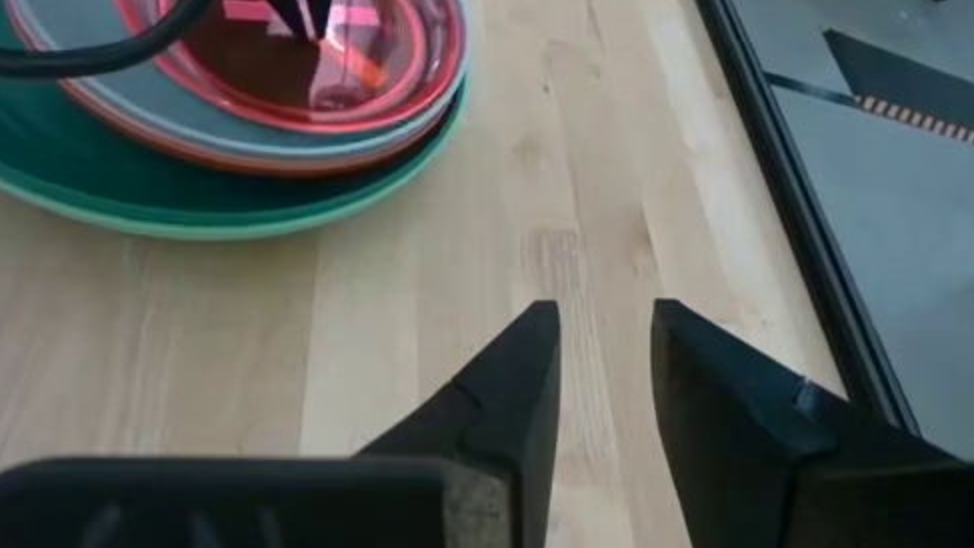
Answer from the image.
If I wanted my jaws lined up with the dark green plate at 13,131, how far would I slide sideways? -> Left: 20.6 centimetres.
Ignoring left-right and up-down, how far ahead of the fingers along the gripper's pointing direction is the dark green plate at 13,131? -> Approx. 13.9 centimetres.
